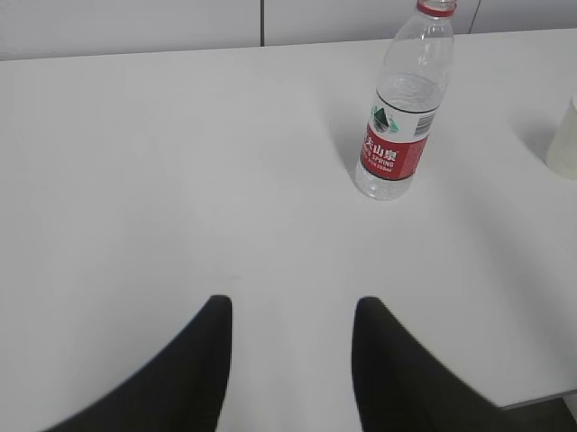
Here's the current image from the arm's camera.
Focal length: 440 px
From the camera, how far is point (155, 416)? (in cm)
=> approximately 6.7 cm
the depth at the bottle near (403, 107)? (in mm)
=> approximately 394 mm
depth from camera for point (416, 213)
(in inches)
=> approximately 18.7 in
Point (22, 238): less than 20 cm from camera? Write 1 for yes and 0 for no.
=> 0
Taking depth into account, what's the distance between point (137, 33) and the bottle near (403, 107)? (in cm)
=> approximately 47.1 cm
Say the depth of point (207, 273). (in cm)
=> approximately 41.2 cm
